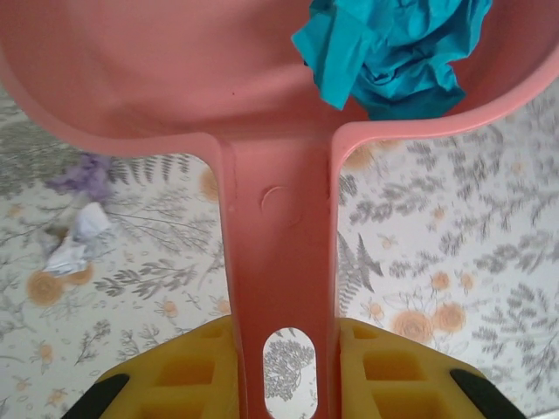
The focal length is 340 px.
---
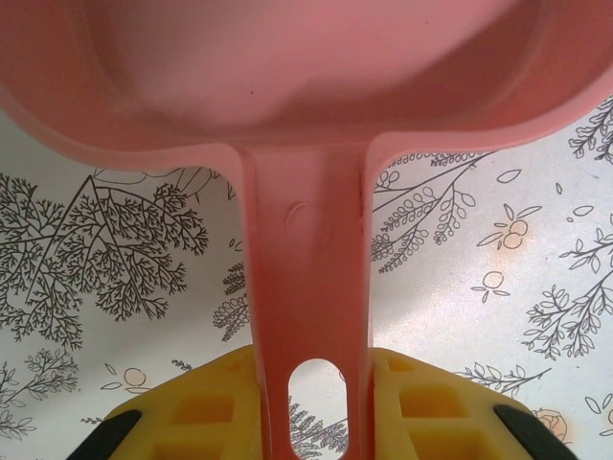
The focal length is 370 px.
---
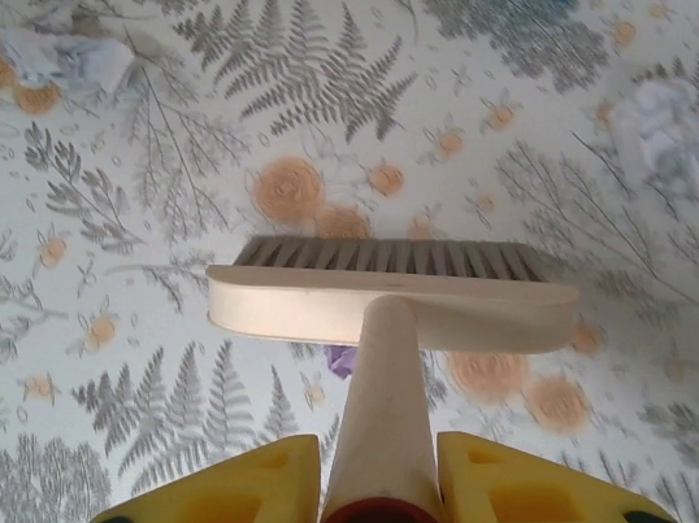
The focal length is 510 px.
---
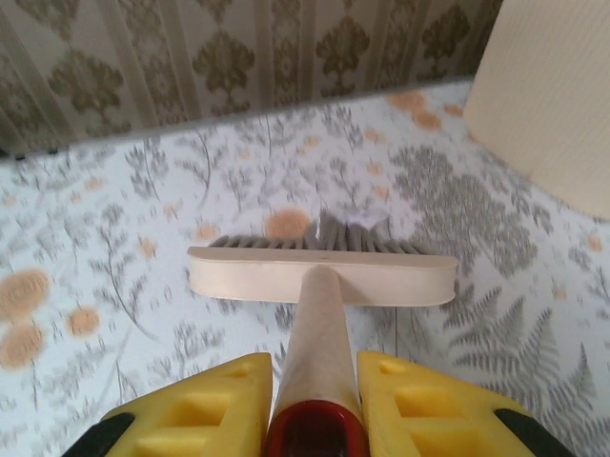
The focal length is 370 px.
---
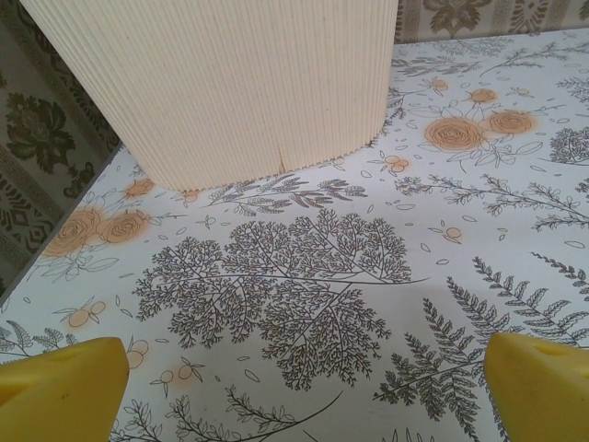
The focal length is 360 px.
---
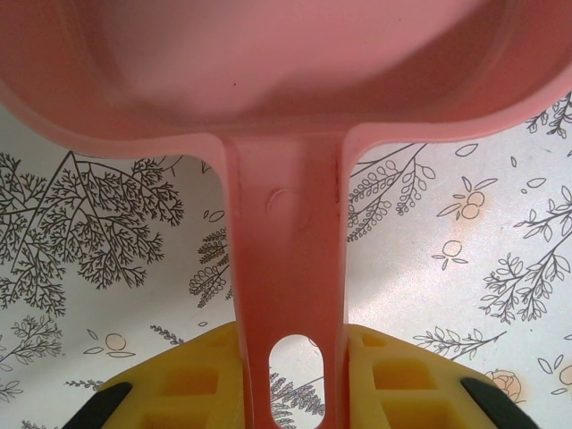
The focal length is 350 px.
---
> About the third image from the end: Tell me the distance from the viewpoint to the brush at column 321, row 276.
182mm
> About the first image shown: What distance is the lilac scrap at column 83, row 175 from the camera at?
359mm
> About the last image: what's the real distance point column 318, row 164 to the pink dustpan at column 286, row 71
42mm
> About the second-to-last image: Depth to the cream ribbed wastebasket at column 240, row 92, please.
201mm
